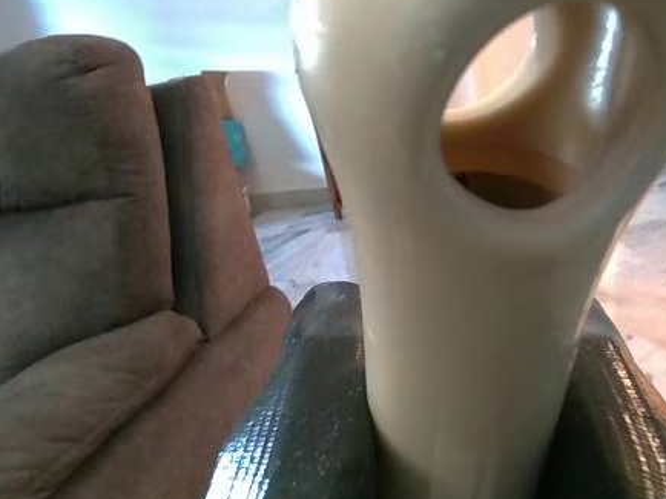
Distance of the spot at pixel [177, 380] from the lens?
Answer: 33.7 inches
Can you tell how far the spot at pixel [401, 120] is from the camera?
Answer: 2.5 inches
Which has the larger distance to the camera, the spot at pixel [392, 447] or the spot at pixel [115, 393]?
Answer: The spot at pixel [115, 393]
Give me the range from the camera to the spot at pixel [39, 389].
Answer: 30.7 inches
